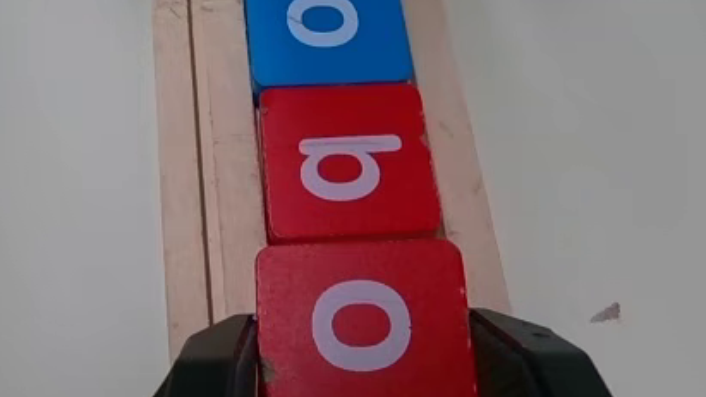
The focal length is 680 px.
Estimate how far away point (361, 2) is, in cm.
13.3
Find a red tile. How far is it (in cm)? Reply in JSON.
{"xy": [361, 322], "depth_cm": 9.6}
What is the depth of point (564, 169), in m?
0.136
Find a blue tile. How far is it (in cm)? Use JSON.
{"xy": [308, 40], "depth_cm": 12.9}
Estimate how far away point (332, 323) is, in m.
0.096
